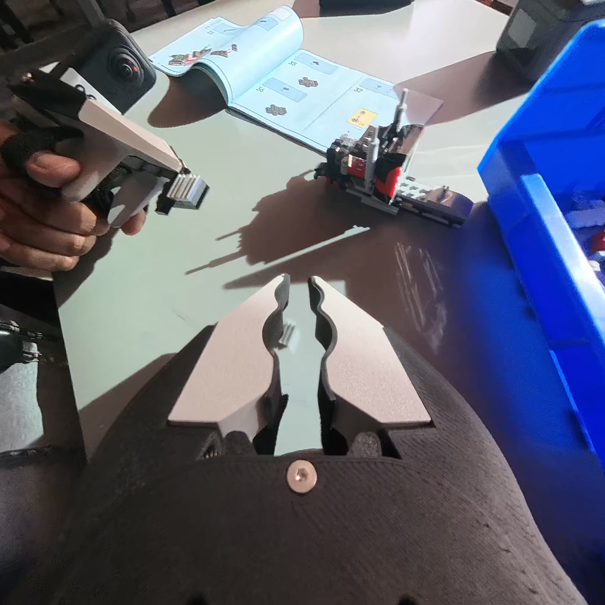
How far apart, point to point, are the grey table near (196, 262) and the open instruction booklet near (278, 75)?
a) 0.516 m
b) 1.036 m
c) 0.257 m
c)
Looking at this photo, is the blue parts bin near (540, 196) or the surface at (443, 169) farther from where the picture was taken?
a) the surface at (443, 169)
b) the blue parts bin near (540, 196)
a)
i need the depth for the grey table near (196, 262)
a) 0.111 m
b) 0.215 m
b)
